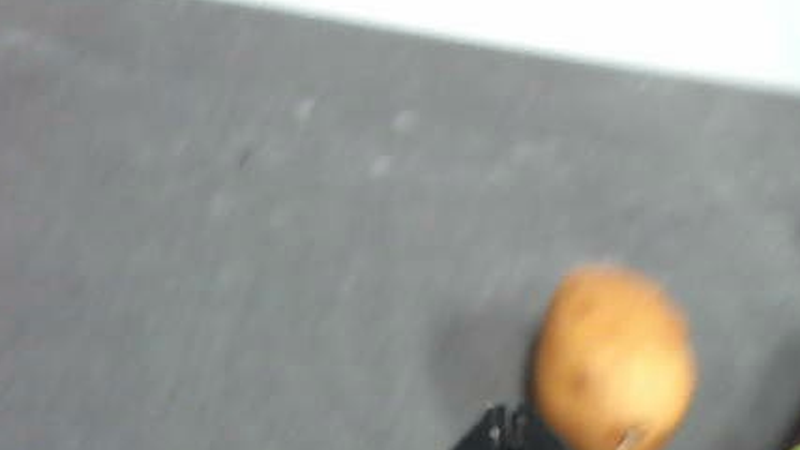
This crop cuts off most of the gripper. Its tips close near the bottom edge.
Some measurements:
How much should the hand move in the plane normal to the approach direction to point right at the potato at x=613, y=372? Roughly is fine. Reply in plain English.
The gripper should go 4 centimeters to the right and 8 centimeters down.
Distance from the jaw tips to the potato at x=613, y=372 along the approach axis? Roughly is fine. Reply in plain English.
Close to 16 centimeters.
